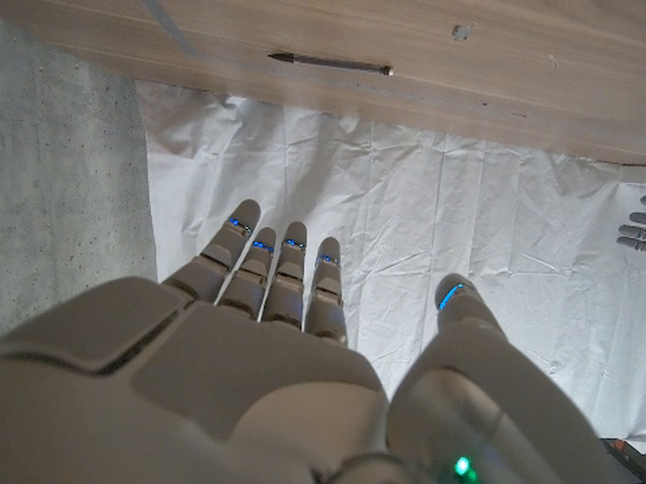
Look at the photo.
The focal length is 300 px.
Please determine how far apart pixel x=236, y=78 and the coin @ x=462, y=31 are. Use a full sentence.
The distance separating pixel x=236, y=78 and the coin @ x=462, y=31 is roughly 0.378 m.

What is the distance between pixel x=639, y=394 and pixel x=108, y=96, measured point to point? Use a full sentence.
The straight-line distance between pixel x=639, y=394 and pixel x=108, y=96 is 1.726 m.

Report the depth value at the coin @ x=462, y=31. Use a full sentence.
The coin @ x=462, y=31 sits 0.248 m from the camera.

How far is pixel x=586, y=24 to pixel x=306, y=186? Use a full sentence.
From pixel x=586, y=24 to pixel x=306, y=186 it is 0.550 m.

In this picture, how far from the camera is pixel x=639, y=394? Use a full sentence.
Judging by eye, pixel x=639, y=394 is 0.967 m from the camera.

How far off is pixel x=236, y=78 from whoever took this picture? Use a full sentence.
The camera is separated from pixel x=236, y=78 by 0.507 m.

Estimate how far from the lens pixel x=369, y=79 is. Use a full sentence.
Pixel x=369, y=79 is at a depth of 0.408 m.

